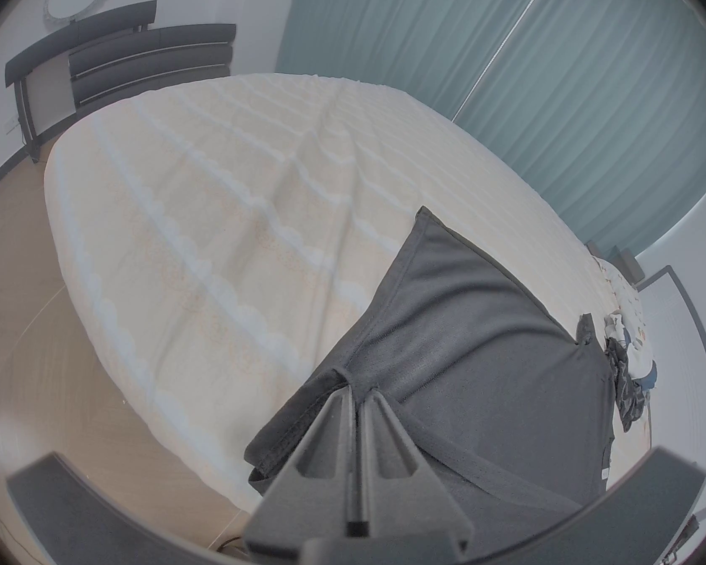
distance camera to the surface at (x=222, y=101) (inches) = 10.9
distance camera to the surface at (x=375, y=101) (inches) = 22.9
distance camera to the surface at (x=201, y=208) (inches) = 6.5
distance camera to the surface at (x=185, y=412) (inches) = 3.8
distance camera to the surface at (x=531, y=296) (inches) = 11.0
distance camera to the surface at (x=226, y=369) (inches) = 4.6
